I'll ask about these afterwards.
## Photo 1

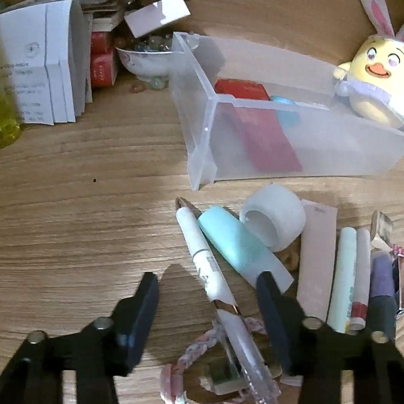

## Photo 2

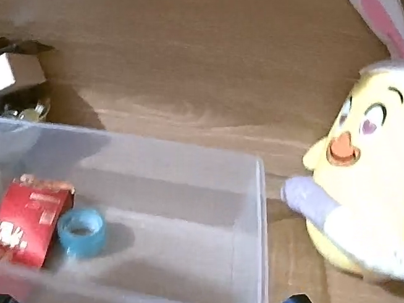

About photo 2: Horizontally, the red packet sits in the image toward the left.
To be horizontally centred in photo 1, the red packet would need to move left.
